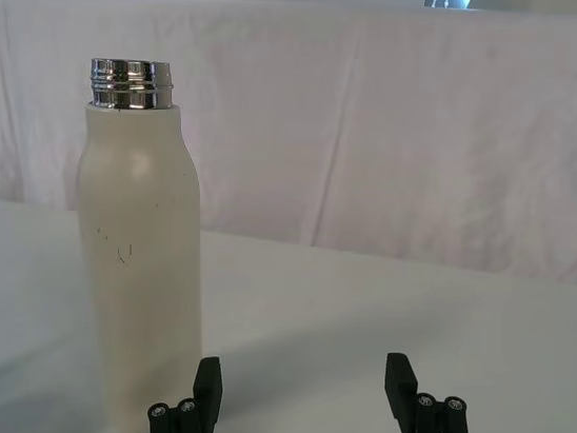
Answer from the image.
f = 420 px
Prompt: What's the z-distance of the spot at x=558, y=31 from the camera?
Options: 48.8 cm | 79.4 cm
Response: 48.8 cm

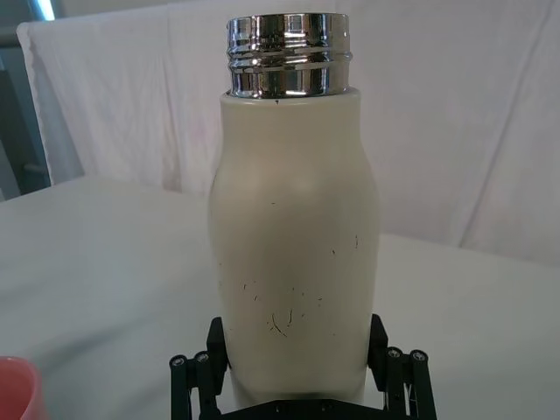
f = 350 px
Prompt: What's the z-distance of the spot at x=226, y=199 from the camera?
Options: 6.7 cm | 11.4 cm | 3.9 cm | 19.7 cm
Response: 11.4 cm

